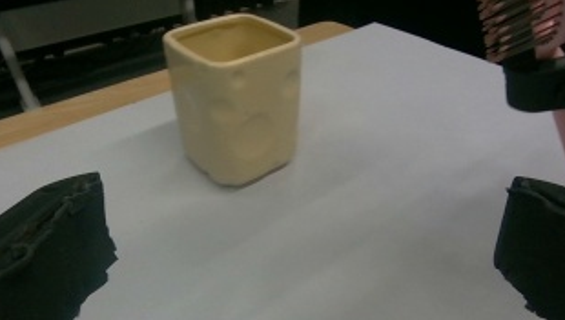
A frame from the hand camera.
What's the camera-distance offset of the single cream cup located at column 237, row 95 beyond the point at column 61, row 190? around 18.8 centimeters
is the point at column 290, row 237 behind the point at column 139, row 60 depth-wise no
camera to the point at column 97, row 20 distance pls around 159.9 centimeters
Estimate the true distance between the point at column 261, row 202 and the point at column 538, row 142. around 27.3 centimeters
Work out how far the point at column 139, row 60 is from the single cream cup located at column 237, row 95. around 185.5 centimeters
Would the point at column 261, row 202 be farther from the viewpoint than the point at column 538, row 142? no
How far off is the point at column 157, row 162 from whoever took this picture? around 35.0 centimeters
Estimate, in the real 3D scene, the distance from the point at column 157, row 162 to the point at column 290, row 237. around 14.5 centimeters
